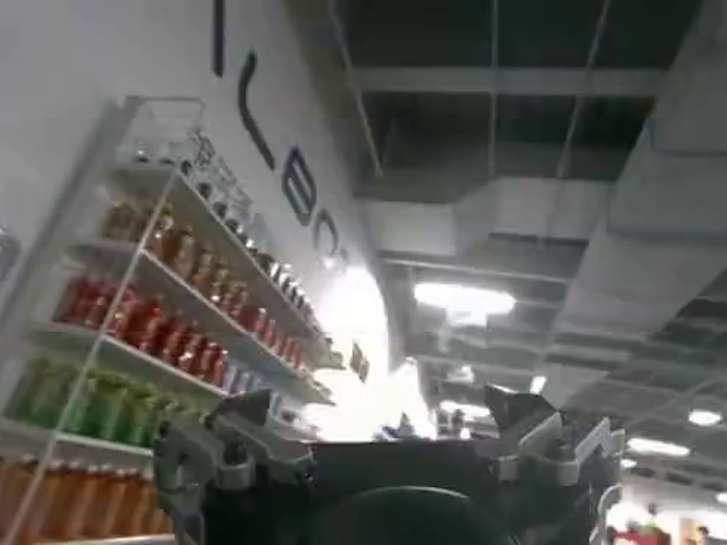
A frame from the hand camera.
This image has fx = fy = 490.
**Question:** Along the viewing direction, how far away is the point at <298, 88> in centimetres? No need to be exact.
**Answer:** 349 cm

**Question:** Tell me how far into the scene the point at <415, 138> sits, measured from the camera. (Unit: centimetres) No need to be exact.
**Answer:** 523 cm

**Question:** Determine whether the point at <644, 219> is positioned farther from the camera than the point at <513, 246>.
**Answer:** No

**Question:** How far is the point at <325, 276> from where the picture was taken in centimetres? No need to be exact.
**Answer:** 433 cm

